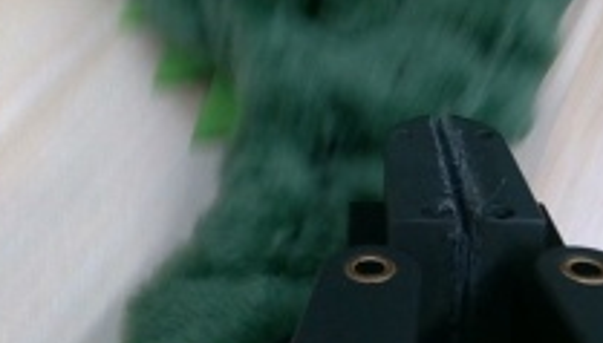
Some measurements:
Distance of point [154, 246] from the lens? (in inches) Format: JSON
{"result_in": 6.0}
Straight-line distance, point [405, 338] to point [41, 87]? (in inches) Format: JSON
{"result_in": 5.4}
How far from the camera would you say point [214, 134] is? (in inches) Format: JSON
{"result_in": 6.5}
